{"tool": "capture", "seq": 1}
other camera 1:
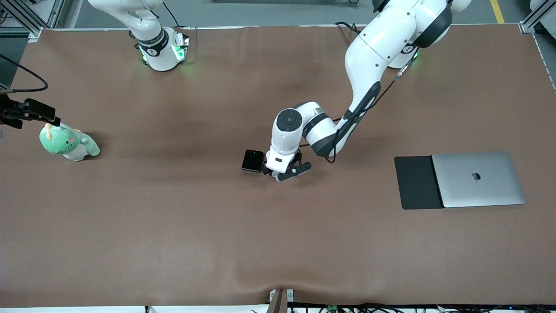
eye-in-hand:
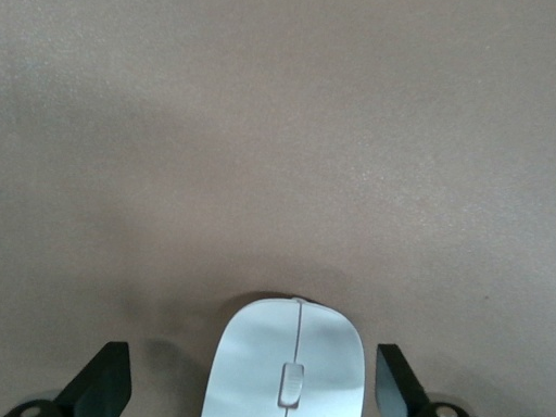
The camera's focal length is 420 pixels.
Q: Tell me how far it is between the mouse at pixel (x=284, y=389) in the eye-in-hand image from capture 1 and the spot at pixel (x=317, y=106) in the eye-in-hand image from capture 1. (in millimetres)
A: ~97 mm
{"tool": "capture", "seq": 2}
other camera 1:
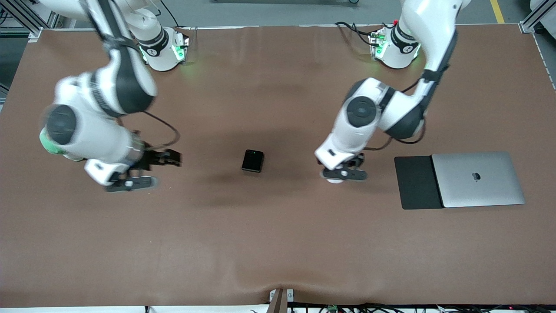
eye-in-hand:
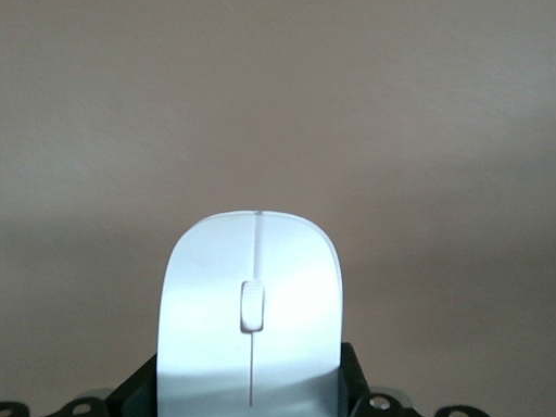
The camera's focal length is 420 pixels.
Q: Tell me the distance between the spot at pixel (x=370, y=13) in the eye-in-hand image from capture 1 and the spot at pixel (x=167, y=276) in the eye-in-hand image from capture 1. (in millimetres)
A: ~120 mm
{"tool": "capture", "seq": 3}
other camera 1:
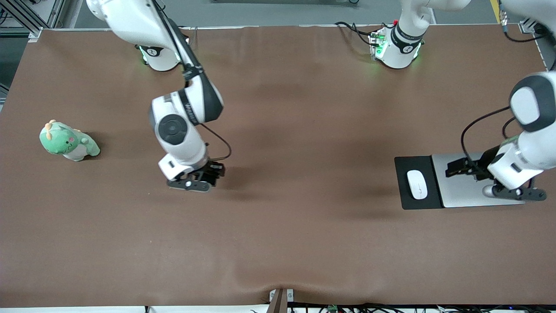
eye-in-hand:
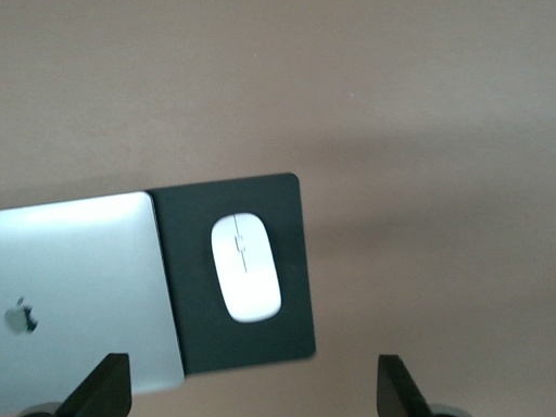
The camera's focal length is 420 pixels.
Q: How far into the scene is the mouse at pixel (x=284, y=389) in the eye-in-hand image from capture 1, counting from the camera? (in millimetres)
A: ~132 mm
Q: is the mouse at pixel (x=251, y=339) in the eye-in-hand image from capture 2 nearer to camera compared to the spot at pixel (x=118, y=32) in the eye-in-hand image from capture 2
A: yes
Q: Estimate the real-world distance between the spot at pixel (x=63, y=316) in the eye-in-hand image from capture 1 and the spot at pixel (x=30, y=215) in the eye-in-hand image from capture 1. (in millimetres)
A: ~38 mm
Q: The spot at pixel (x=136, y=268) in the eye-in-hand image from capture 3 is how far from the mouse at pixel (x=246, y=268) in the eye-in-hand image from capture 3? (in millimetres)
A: ~110 mm
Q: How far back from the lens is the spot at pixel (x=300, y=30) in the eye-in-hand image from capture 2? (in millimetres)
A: ~292 mm
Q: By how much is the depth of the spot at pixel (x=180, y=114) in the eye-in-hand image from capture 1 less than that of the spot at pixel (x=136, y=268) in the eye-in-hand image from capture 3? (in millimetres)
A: 275 mm
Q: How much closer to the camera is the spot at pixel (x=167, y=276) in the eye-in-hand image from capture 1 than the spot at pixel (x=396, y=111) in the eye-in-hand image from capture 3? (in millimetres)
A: 282 mm
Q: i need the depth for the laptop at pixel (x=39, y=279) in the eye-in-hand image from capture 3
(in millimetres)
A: ~417 mm
